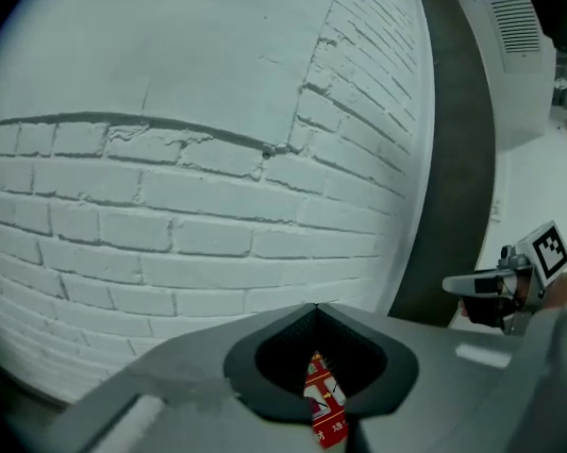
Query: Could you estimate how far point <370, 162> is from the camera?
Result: 30.9 centimetres
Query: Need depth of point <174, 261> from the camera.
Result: 22.9 centimetres
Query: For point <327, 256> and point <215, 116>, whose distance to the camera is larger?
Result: Point <327, 256>
